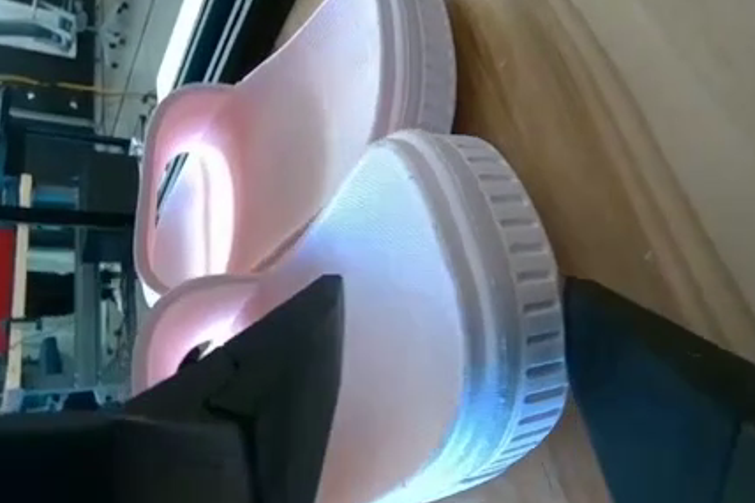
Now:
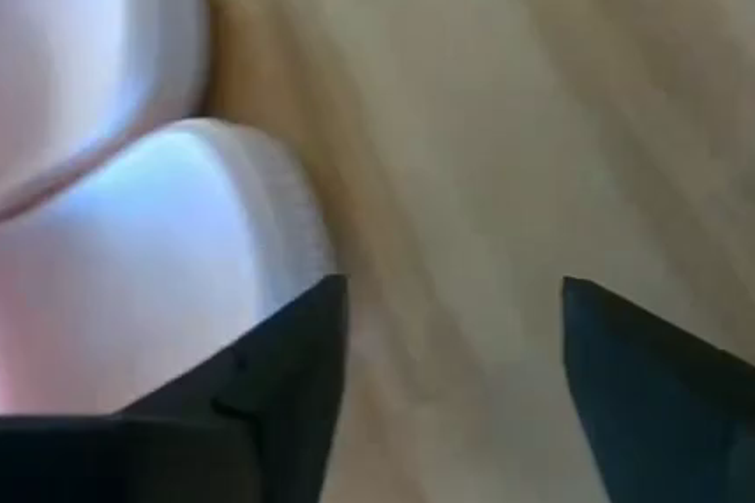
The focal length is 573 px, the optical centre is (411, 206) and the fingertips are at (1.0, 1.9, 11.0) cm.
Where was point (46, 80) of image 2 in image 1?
[318, 131]
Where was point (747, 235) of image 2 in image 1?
out of view
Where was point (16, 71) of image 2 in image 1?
[296, 127]
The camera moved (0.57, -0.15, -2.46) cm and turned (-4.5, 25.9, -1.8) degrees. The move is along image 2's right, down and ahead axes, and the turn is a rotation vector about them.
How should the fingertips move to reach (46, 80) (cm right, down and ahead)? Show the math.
Match in image 1: (318, 131)
Lens distortion: small, but the point shifts too little to triangulate reliably
Estimated depth ≈ 18.4 cm
Right of the camera ≈ -11.9 cm
Down from the camera ≈ -4.1 cm
From the fingertips = (right, down, depth) - fingertips = (-11.9, -4.1, 18.4) - (1.0, 1.9, 11.0) = (-12.9, -6.0, 7.4) cm
Would the fingertips close on that exact spot? no
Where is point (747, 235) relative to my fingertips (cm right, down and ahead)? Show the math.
Match in image 1: out of view, so can't triangulate
Estimated depth ≈ 11.3 cm
Right of the camera = (x - centre x) · depth / focal length = (747 - 411) · 11.3 / 573 = 6.6 cm
Down from the camera = (y - centre y) · depth / focal length = (235 - 206) · 11.3 / 573 = 0.6 cm
From the fingertips = (right, down, depth) - fingertips = (6.6, 0.6, 11.3) - (1.0, 1.9, 11.0) = (5.6, -1.3, 0.3) cm
Would the fingertips close on that exact spot? no
